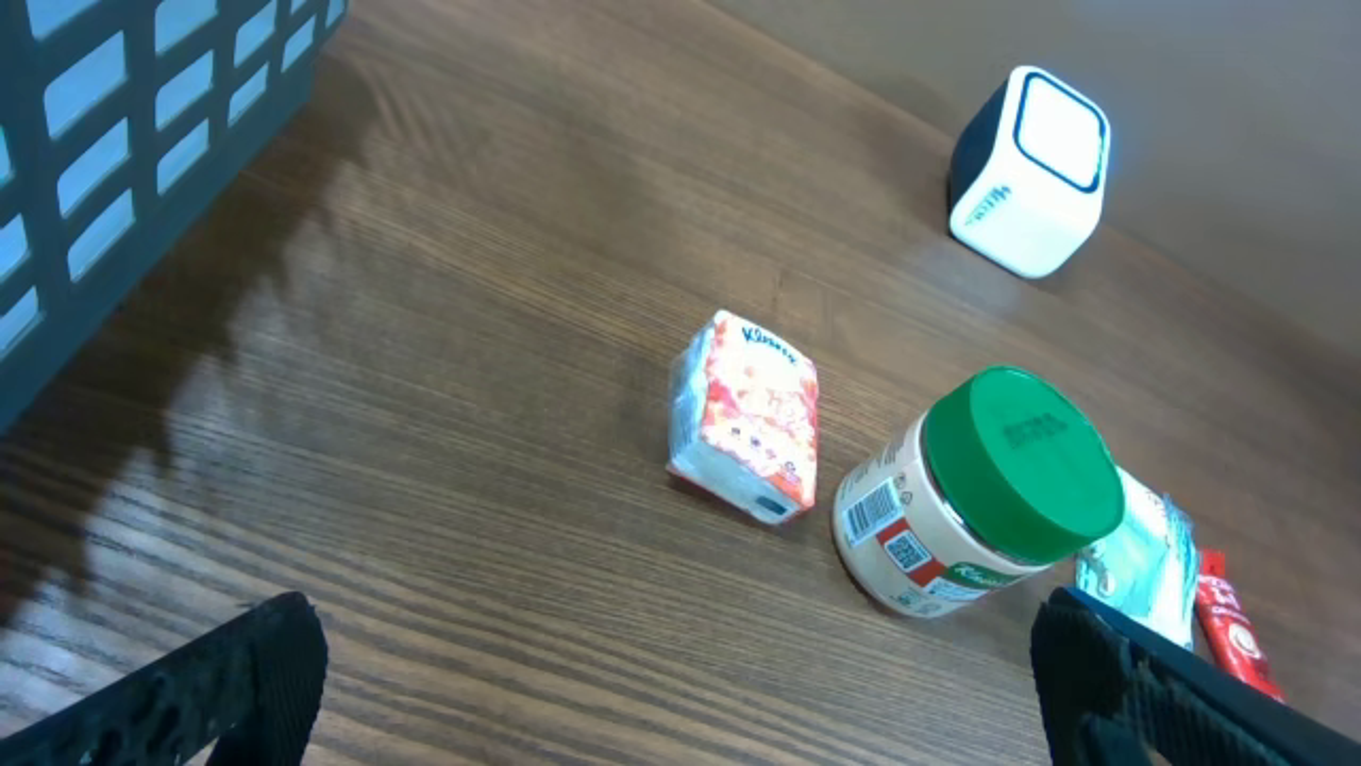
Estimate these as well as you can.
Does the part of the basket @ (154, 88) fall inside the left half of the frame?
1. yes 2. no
1. yes
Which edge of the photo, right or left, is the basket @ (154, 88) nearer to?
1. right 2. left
2. left
